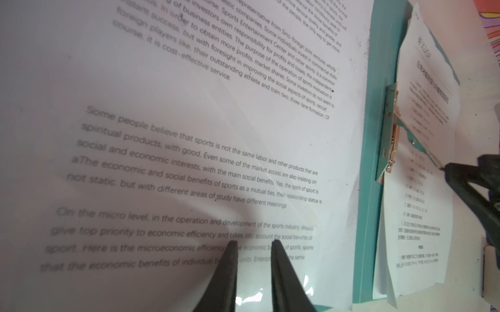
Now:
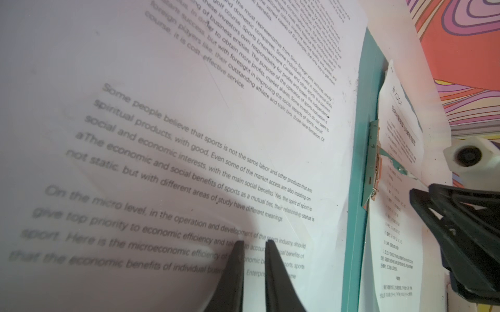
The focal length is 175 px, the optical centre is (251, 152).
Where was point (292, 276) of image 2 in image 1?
[301, 258]
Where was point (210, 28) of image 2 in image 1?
[184, 21]
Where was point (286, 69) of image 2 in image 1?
[277, 47]
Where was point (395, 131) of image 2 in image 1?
[421, 91]
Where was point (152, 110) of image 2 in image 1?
[138, 122]
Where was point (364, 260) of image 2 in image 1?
[380, 234]
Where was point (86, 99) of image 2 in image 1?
[73, 124]
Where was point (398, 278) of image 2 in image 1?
[420, 246]
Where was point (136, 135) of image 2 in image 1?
[126, 149]
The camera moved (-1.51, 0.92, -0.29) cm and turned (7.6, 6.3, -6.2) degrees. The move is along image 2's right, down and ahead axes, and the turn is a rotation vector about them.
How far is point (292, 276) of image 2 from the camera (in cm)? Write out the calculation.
Match in image 1: (301, 258)
Lens distortion: small, but non-square pixels can throw off triangulation
Depth ~ 12.1 cm
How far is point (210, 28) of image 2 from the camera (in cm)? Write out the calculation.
Match in image 1: (184, 21)
Lens distortion: small, but non-square pixels can throw off triangulation
Depth ~ 9.6 cm
